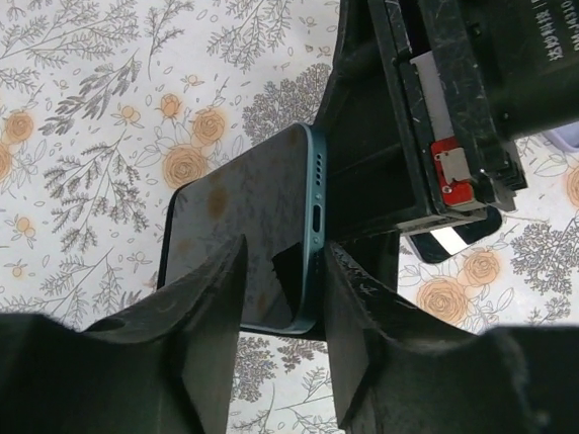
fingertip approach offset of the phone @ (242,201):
3 cm
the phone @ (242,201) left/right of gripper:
left
